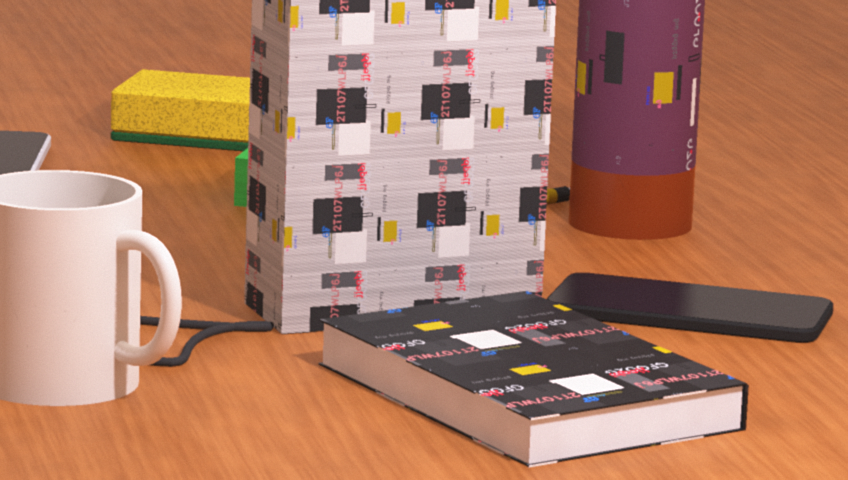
How much farther away does the sponge at (x=182, y=110) sit than the book at (x=533, y=377)?
around 1.9ft
Tell me how far into the scene the mug at (x=76, y=288) sits, measured from the camera.
around 5.9ft
How far does the camera sit from the phone at (x=695, y=307)?
around 6.6ft
does pixel (x=134, y=88) sit closer to the lens than pixel (x=166, y=338) does
(yes/no)
no
Work out how much farther pixel (x=229, y=190) lies from the camera than pixel (x=373, y=381) does.
around 1.3ft
Compute the norm of the vector from the sponge at (x=182, y=110) to the book at (x=533, y=377).
around 2.1ft
